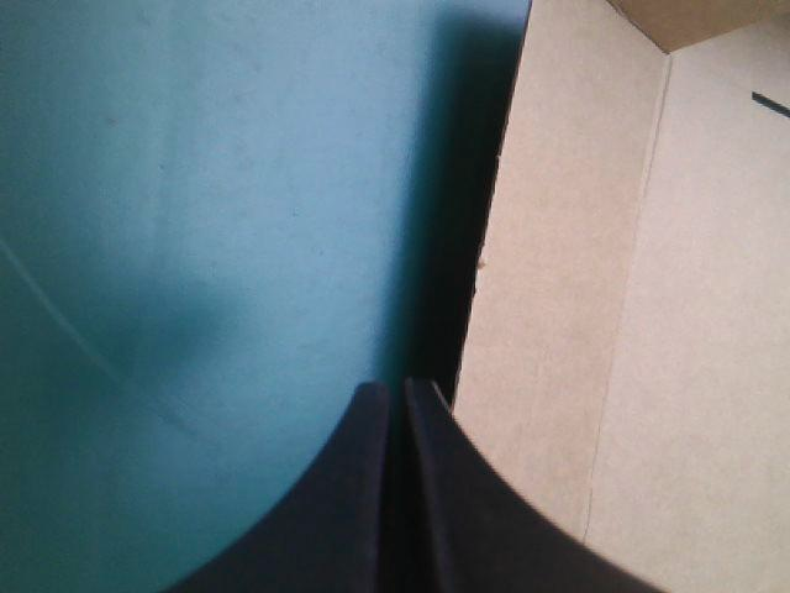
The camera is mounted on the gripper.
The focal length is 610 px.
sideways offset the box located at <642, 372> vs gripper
Probably 113 millimetres to the right.
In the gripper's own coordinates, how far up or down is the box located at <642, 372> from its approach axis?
It's 70 millimetres down.
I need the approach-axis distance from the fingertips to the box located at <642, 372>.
It's 138 millimetres.
